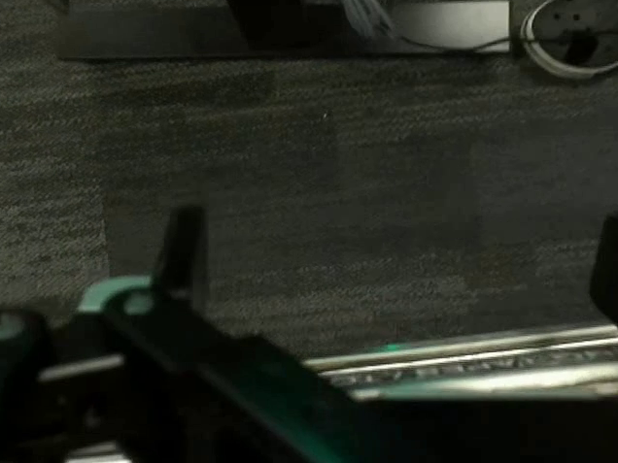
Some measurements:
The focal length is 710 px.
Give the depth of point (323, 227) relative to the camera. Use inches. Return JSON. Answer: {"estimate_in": 43.9}
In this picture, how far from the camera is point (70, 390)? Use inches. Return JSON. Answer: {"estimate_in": 4.3}
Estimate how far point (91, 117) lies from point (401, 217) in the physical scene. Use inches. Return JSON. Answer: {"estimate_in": 20.6}
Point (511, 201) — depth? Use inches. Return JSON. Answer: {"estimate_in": 43.5}
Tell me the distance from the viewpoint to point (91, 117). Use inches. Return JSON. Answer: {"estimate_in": 44.8}
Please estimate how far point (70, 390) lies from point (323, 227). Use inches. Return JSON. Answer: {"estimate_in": 39.7}
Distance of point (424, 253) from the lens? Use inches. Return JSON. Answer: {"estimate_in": 43.6}
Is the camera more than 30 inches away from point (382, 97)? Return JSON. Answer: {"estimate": true}
